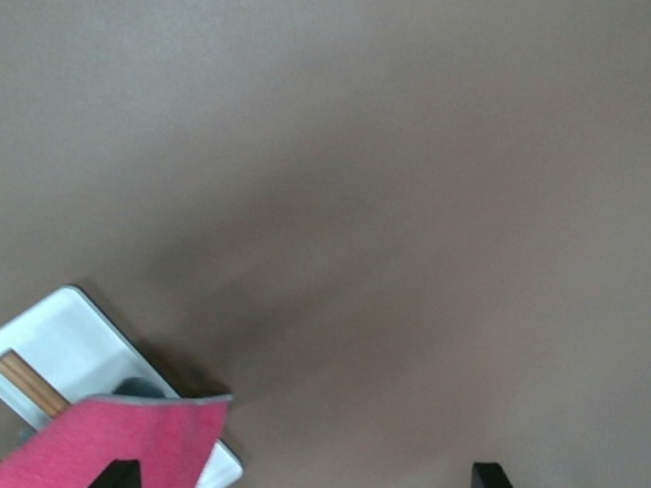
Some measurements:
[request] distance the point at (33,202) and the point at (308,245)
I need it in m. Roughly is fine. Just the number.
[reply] 0.22
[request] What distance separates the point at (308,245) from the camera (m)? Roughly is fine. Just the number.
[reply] 0.48
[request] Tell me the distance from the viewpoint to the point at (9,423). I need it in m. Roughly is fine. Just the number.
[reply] 0.48
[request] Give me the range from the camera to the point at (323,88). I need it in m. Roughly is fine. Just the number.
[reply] 0.45
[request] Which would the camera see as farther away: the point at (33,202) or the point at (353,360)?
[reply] point at (353,360)
